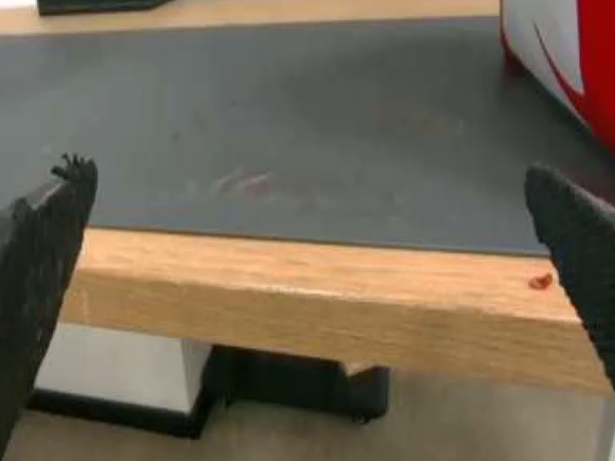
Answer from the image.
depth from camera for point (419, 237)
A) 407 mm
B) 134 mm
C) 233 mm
C

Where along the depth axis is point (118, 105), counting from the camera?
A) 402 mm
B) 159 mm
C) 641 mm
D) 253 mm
A

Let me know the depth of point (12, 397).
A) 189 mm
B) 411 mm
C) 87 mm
C

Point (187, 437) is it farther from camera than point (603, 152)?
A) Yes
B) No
A

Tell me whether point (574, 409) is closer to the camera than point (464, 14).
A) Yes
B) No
B

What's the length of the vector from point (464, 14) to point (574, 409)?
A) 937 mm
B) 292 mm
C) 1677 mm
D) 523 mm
A

